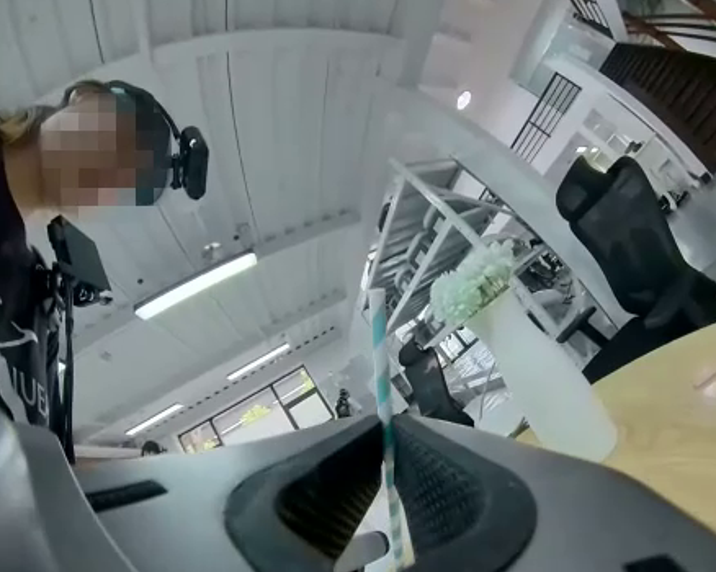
Input: From where this photo was taken, how far away is the green-and-white striped straw?
Output: 0.10 m.
